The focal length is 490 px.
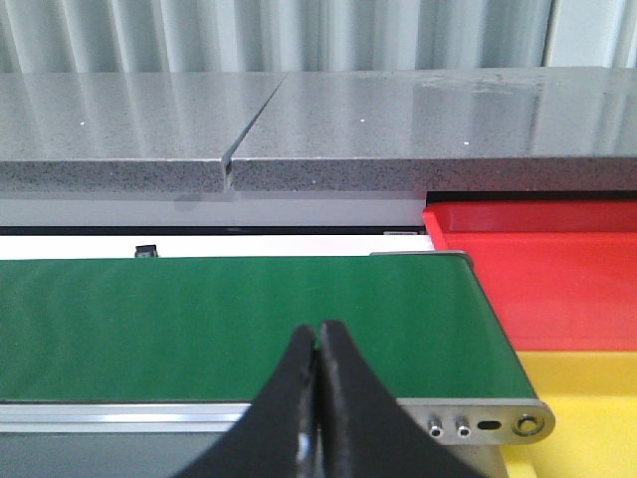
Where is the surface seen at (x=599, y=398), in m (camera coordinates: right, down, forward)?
(0.191, 0.115, 0.332)

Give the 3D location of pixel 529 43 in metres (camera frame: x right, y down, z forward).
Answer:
(0.437, -0.376, 1.012)

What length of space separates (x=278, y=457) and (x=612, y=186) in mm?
553

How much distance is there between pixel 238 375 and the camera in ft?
0.88

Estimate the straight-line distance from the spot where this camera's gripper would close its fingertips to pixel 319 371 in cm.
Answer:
2.6

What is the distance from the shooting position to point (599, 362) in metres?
0.33

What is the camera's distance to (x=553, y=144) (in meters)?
0.54

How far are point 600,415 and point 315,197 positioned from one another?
337 mm

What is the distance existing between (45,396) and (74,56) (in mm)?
1034

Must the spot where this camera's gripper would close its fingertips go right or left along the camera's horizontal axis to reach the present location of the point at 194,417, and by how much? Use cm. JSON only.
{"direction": "left", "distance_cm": 6.5}

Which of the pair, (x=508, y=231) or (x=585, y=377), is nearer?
(x=585, y=377)

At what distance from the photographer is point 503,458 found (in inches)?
10.40

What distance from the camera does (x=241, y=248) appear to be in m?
0.55

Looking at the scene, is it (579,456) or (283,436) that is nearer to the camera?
(283,436)

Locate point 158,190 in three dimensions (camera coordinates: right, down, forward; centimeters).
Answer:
(-17.4, -4.1, 54.4)

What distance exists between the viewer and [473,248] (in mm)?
526

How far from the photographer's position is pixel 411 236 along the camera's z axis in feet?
1.84

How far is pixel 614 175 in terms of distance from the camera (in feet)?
1.67

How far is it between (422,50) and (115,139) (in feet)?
2.26

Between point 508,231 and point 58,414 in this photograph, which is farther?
point 508,231

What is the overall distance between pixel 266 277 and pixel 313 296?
43 millimetres

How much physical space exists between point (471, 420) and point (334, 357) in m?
0.19

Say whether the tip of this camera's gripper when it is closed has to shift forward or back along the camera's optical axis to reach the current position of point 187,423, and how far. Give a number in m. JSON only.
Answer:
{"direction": "forward", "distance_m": 0.139}

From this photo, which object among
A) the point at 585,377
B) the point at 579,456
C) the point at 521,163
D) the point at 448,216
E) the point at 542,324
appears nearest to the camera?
the point at 579,456

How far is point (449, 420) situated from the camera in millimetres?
248

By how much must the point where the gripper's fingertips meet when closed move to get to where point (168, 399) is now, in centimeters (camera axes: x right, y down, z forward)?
(-7.9, 5.7, 13.9)

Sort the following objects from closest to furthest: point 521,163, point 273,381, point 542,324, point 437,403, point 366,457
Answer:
point 366,457 → point 273,381 → point 437,403 → point 542,324 → point 521,163
